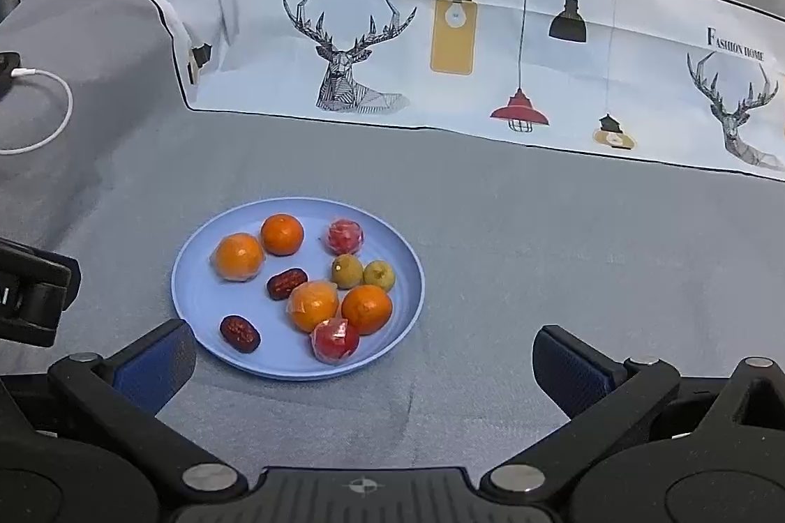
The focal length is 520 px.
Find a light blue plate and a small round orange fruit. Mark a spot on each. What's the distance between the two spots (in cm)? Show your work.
Light blue plate: pixel (204, 298), depth ≈ 39.6 cm
Small round orange fruit: pixel (368, 307), depth ≈ 37.0 cm
Difference in the image plane ≈ 12.9 cm
Depth difference = 39.6 - 37.0 = 2.6 cm
Straight-line distance = sqrt(difference in the image plane^2 + depth difference^2) = sqrt(12.9^2 + 2.6^2) = 13.2 cm
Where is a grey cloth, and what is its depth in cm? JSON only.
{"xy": [697, 270], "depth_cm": 45.4}
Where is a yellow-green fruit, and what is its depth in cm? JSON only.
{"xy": [379, 273], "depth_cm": 41.1}
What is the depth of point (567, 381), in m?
0.107
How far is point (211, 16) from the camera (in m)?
0.675
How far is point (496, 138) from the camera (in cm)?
63.9
